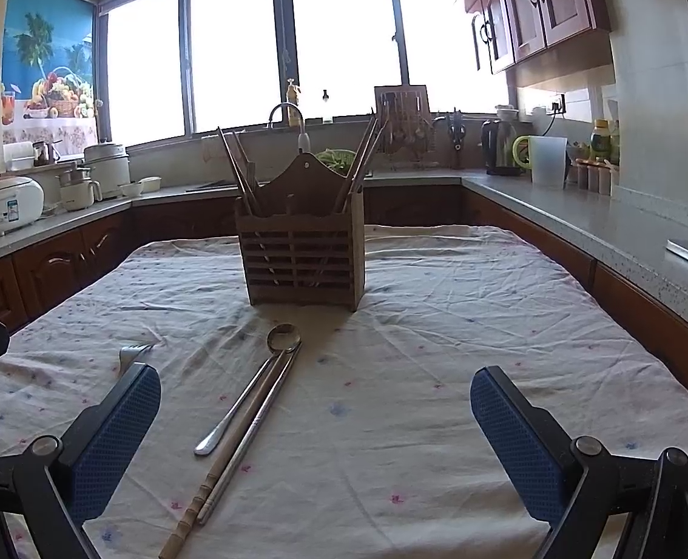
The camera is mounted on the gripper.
Operator: What is the distance between the camera and the surface at x=25, y=107? Use metres.
Robot: It's 1.28 meters away.
Operator: How far does the camera sit from the surface at x=422, y=268? Use metres.
Robot: That's 0.56 meters.
Operator: How far is the surface at x=5, y=165 from me, looking through this camera? Use metres.
Robot: Around 1.13 meters.
Operator: For this image, determine the depth of the surface at x=134, y=176. Use metres.
Robot: It's about 1.98 meters away.
Operator: Distance, the surface at x=566, y=346 to the surface at x=5, y=165? Use metres.
Robot: Roughly 2.04 meters.
Operator: How far away from the viewer does the surface at x=566, y=346 sit? Use metres.
Robot: 0.32 meters from the camera.
Operator: How far into the scene is the surface at x=34, y=142, counting from the camera? Use metres.
Robot: Looks like 1.40 meters.
